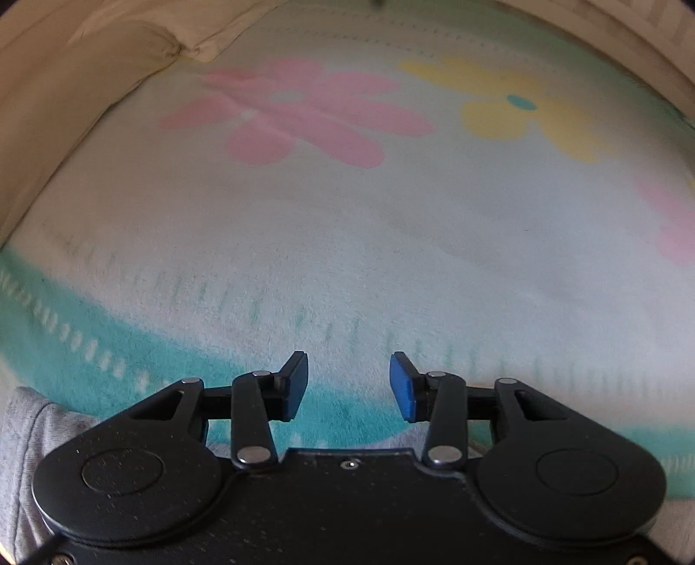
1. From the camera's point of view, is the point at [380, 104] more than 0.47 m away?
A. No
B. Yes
A
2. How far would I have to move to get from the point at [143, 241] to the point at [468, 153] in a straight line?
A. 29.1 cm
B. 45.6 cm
A
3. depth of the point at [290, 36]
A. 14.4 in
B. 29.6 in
A
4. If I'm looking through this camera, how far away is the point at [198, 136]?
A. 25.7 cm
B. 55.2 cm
A
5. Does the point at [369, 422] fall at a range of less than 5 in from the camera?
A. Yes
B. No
B
